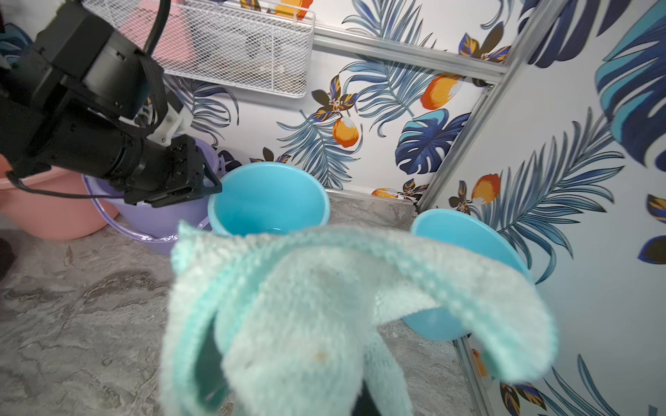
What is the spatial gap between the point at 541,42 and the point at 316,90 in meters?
0.469

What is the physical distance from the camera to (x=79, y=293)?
44.5 cm

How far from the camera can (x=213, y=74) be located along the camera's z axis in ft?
1.477

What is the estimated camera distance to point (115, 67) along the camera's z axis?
20.8 centimetres

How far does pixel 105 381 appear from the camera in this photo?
36.8 cm

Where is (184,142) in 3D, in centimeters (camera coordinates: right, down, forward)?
(-18.5, -7.7, 30.7)

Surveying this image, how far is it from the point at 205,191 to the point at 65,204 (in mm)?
344

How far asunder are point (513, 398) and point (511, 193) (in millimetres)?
363

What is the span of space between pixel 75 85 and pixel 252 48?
0.321 m

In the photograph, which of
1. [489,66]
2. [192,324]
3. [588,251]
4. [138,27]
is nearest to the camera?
[192,324]

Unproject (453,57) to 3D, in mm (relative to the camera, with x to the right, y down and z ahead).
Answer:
(283, -302, 510)

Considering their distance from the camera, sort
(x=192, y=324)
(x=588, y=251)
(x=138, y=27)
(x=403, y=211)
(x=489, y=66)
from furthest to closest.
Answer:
(x=403, y=211) → (x=489, y=66) → (x=138, y=27) → (x=588, y=251) → (x=192, y=324)

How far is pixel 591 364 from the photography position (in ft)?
1.057

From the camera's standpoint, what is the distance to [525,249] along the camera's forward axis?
17.41 inches

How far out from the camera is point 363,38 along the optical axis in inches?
19.48

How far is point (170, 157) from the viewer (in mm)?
304

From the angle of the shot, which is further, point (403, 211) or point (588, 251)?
point (403, 211)

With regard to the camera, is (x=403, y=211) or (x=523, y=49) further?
(x=403, y=211)

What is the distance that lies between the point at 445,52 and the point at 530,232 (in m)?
0.389

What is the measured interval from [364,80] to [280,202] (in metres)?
0.342

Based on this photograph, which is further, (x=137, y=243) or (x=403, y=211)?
(x=403, y=211)

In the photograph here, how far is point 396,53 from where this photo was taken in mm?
509

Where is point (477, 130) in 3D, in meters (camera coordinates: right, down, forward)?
(0.394, -0.180, 0.599)
